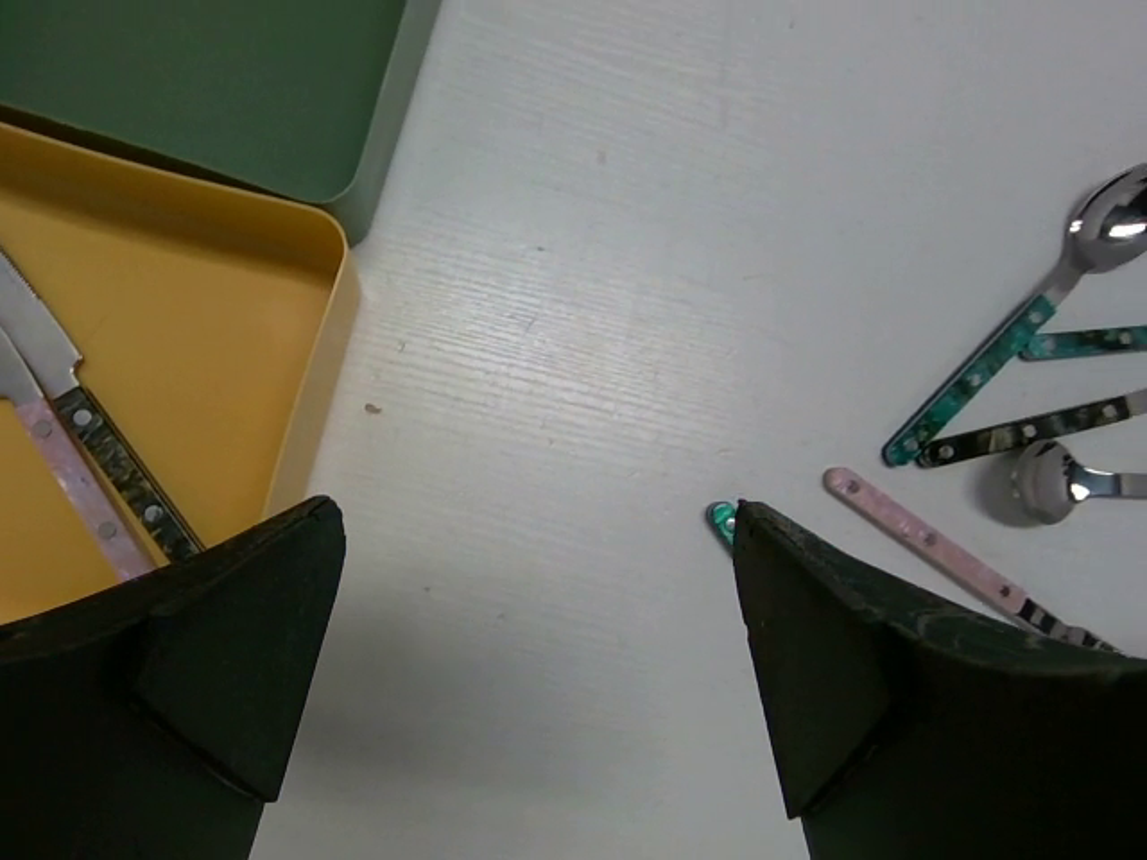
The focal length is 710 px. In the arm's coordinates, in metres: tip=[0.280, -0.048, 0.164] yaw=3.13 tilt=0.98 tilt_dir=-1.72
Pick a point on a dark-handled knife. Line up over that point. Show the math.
Dark-handled knife: at (1017, 434)
Going straight down, the gripper lands at: (477, 504)
Error right in the image: about 0.259 m
Error up in the image: about 0.034 m
Image right, in the arm's axes = (cos(yaw), sin(yaw)) = (cos(3.13), sin(3.13)) = (-1.000, 0.012)
Image up, in the arm's axes = (-sin(yaw), cos(yaw)) = (-0.012, -1.000)
Move = error right * image right + error up * image up = 0.259 * (-1.000, 0.012) + 0.034 * (-0.012, -1.000) = (-0.259, -0.031) m
Target = tip + move = (0.280, -0.048) + (-0.259, -0.031) = (0.021, -0.079) m
Length of the move = sqrt((-0.259)^2 + (-0.031)^2) = 0.261 m
Lined up to begin with (within 0.02 m)? 0.261 >= 0.02, so no
